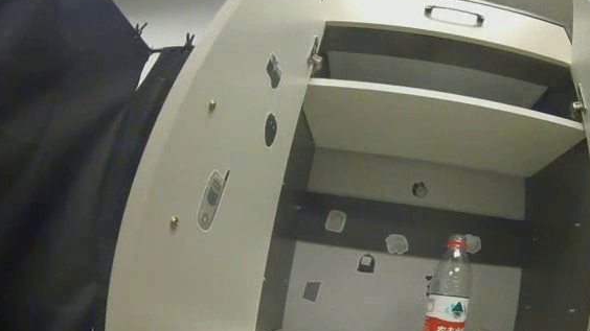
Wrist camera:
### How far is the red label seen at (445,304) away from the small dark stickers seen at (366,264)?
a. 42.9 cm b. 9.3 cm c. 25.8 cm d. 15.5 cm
c. 25.8 cm

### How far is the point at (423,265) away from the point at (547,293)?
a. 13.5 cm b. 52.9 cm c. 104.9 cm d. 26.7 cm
d. 26.7 cm

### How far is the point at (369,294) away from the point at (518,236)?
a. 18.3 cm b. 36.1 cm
b. 36.1 cm

